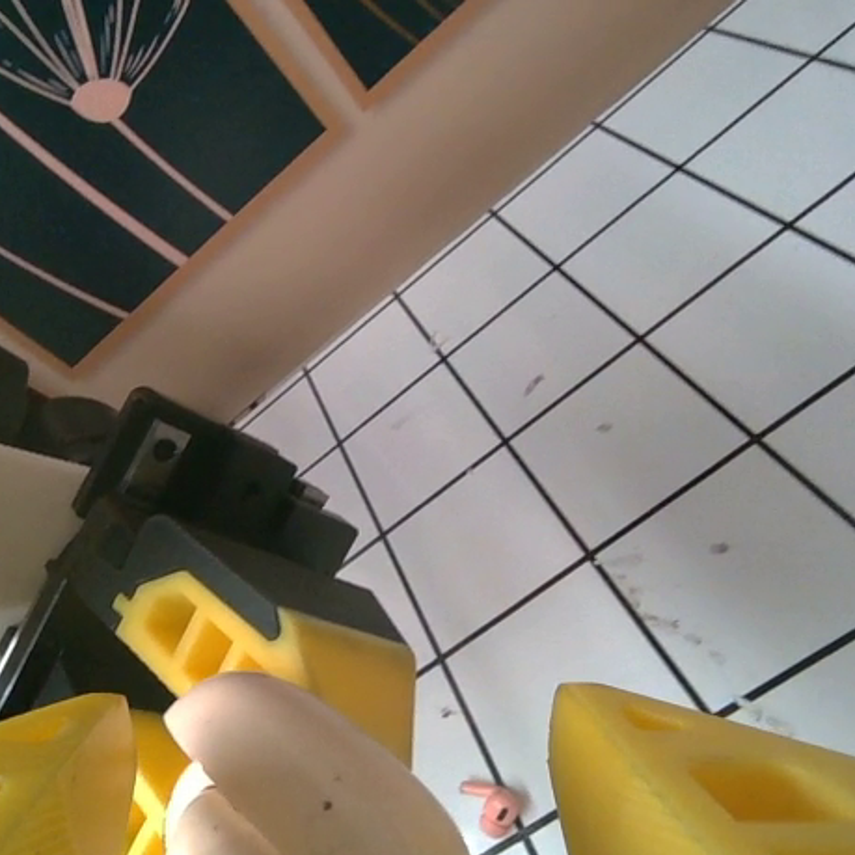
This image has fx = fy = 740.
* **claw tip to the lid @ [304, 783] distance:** 8mm.
